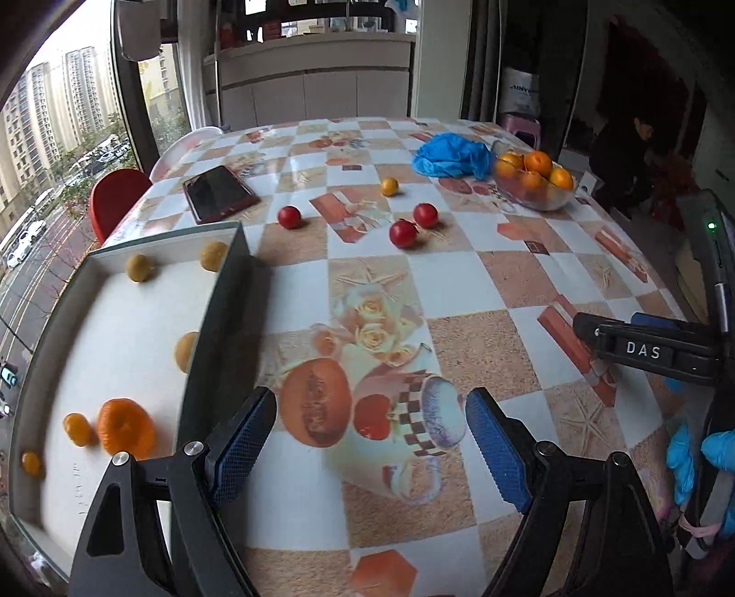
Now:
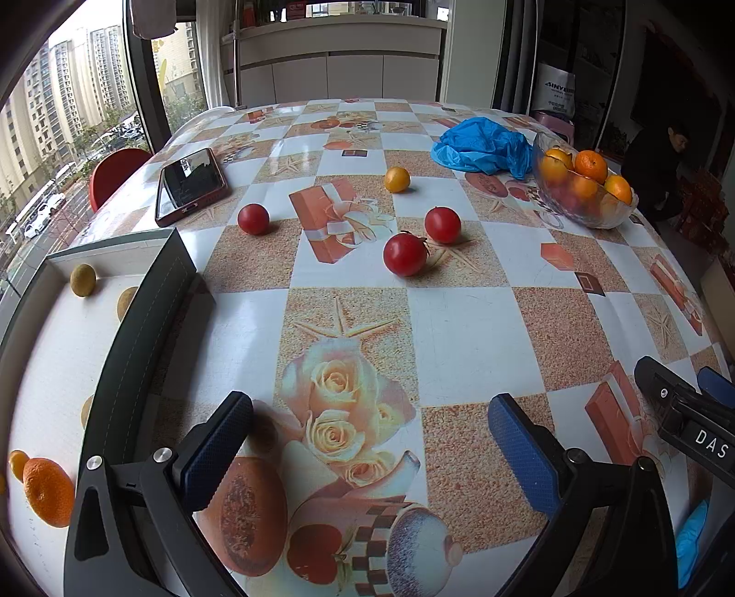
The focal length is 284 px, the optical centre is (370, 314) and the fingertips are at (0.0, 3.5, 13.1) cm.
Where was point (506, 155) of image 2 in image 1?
[469, 162]
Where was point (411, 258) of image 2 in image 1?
[408, 235]
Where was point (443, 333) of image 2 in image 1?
[433, 279]
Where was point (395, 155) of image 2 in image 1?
[384, 168]
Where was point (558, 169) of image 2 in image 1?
[509, 169]
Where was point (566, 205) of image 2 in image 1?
[518, 196]
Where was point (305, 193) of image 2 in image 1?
[321, 198]
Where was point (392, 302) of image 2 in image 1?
[398, 263]
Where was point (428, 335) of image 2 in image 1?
[424, 280]
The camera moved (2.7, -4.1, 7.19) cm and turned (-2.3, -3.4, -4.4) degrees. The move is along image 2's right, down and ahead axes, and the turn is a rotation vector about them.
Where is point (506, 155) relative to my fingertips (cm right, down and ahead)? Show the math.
Same point in image 1: (469, 162)
Lens distortion: too large to triangulate
Depth by eye ≈ 23.6 cm
Right of the camera ≈ 14.0 cm
Down from the camera ≈ -16.4 cm
Offset = (right, down, depth) - fingertips = (14.0, -16.4, 23.6) - (0.0, 3.5, 13.1) = (14.0, -19.9, 10.5) cm
Is that point where the fingertips would close? no
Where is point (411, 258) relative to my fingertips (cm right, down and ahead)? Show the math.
Same point in image 1: (408, 235)
Lens distortion: too large to triangulate
Depth by eye ≈ 14.5 cm
Right of the camera = (x - centre x) · depth / focal length = (411 - 370) · 14.5 / 284 = 2.1 cm
Down from the camera = (y - centre y) · depth / focal length = (258 - 314) · 14.5 / 284 = -2.9 cm
Offset = (right, down, depth) - fingertips = (2.1, -2.9, 14.5) - (0.0, 3.5, 13.1) = (2.1, -6.4, 1.4) cm
Is that point where the fingertips would close? no
